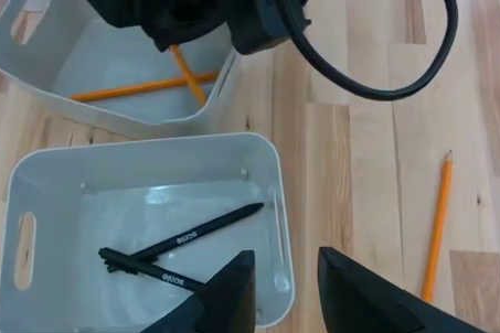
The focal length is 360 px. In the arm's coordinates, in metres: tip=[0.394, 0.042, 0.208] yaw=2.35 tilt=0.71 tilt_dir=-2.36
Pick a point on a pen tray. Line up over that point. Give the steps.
Pen tray: at (34, 210)
Going straight down, the gripper lands at: (266, 304)
Error right in the picture ≈ -0.178 m
Error up in the picture ≈ 0.069 m
Picture right, in the arm's axes = (cos(yaw), sin(yaw)) = (cos(2.35), sin(2.35)) = (-0.703, 0.711)
Picture up, in the arm's axes = (-sin(yaw), cos(yaw)) = (-0.711, -0.703)
Move = error right × picture right + error up × picture up = -0.178 × (-0.703, 0.711) + 0.069 × (-0.711, -0.703) = (0.076, -0.175) m
Goal = tip + move = (0.394, 0.042) + (0.076, -0.175) = (0.470, -0.133) m
Length of the move = √(0.076² + (-0.175)²) = 0.191 m
Lined up already (within 0.02 m)? 0.191 ≥ 0.02, so no
